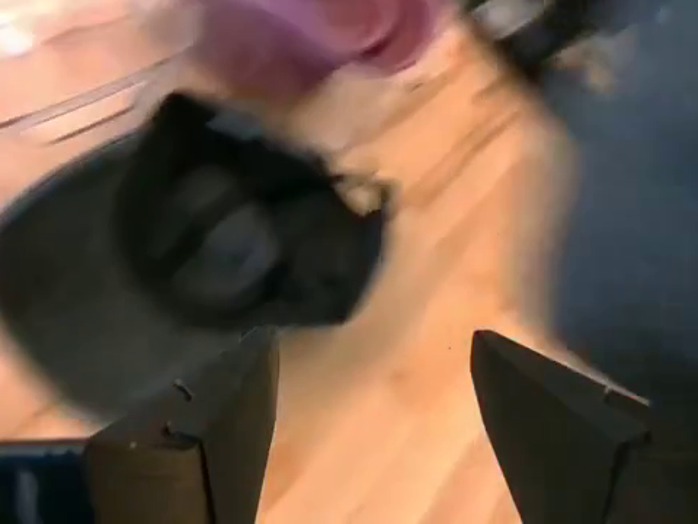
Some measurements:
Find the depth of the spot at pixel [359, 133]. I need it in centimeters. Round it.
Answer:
44 centimeters
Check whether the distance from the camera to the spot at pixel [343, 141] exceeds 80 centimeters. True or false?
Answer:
false
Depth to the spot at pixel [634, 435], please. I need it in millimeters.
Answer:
62 millimeters
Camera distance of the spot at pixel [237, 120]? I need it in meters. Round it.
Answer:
0.32 meters
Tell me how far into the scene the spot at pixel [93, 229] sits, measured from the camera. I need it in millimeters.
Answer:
275 millimeters
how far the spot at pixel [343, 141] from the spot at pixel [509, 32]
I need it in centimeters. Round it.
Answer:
31 centimeters
